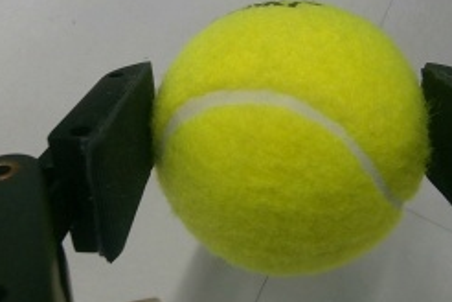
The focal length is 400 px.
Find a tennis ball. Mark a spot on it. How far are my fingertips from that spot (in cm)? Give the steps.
Where the fingertips would meet: at (278, 108), depth: about 10.8 cm
Tennis ball: at (291, 137), depth: about 6.3 cm
Forward = object depth - fingertip depth = 6.3 - 10.8 = -4.5 cm
Right of the fingertips: about 0.0 cm
Down from the fingertips: about 0.6 cm
Straight-line distance = sqrt(forward^2 + right^2 + down^2) = sqrt((-4.5)^2 + 0.0^2 + 0.6^2) = 4.5 cm
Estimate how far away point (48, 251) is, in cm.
5.4
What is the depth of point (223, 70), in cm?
6.6
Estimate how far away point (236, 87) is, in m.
0.07
